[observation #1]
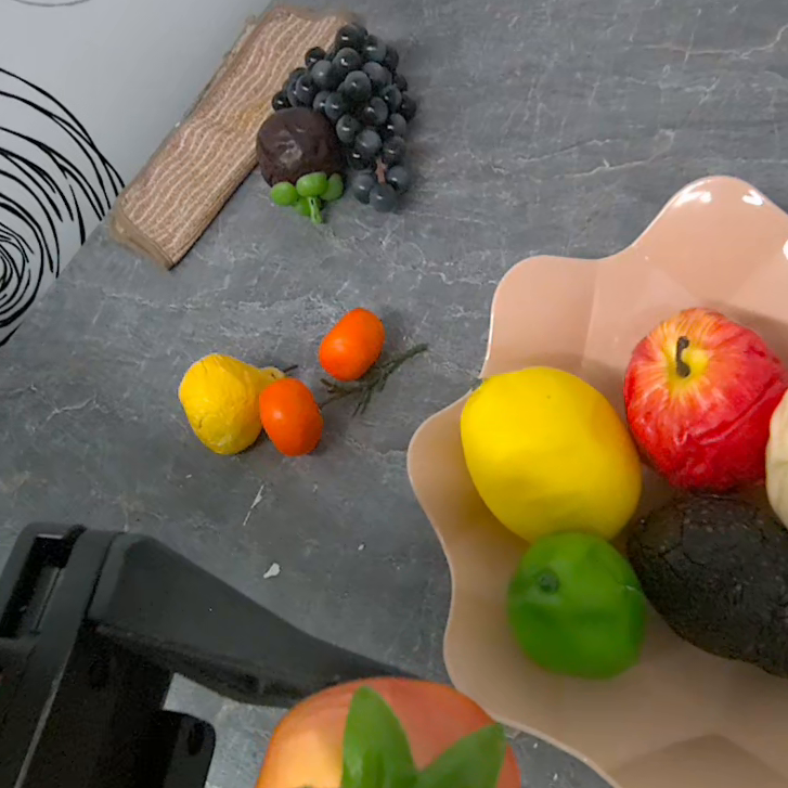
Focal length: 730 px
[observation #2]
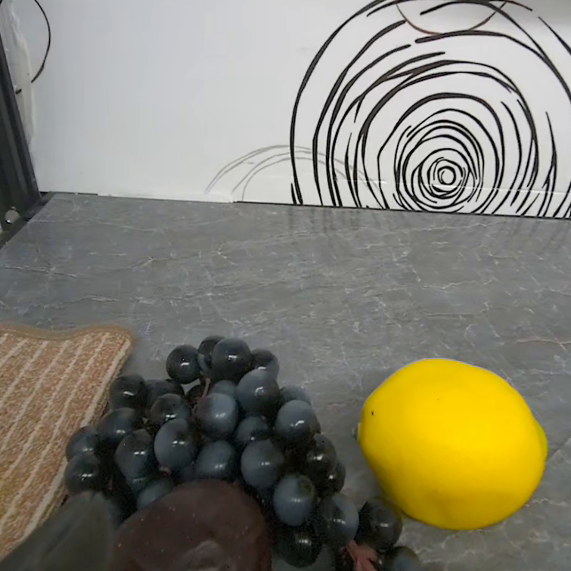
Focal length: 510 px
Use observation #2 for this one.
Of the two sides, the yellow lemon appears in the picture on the right.
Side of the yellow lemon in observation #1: right.
